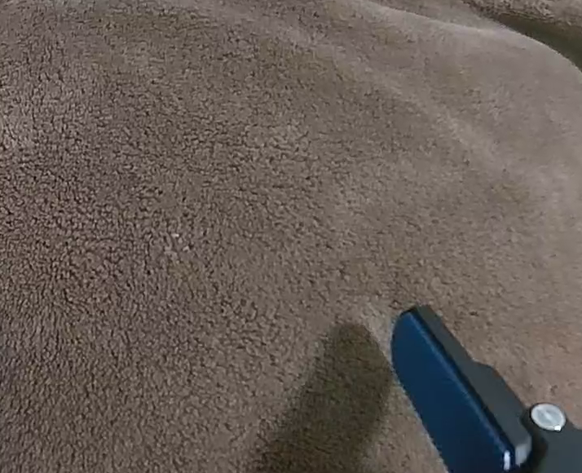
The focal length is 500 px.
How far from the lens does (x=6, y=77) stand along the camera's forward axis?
0.438 ft

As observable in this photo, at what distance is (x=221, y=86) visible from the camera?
15.5 centimetres

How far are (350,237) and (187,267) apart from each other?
0.05 metres

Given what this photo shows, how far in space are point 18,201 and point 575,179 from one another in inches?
8.06

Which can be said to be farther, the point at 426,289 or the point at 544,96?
the point at 544,96

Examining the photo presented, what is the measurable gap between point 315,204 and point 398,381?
55 millimetres

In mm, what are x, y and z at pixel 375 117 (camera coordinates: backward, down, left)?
(-168, -40, -30)

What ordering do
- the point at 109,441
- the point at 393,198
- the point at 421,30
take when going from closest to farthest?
the point at 109,441 < the point at 393,198 < the point at 421,30

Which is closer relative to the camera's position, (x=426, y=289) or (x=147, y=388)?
(x=147, y=388)

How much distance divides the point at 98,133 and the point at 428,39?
0.14m

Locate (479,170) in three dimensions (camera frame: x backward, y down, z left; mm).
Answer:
(-171, -21, -69)

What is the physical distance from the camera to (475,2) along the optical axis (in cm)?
22.0

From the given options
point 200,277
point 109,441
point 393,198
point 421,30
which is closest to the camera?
point 109,441

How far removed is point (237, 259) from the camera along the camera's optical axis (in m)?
0.13

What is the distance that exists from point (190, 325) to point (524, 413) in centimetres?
7.7

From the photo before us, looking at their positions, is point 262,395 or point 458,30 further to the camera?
point 458,30

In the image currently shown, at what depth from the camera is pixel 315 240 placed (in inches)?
5.46

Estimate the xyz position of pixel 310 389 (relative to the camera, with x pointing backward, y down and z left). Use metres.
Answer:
(-0.119, 0.037, -0.006)

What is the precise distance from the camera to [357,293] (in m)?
0.13

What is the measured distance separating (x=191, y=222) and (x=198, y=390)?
4.5cm

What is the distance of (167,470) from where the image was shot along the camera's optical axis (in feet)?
0.33

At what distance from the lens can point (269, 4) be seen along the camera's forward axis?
179 millimetres

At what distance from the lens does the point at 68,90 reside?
5.43 inches
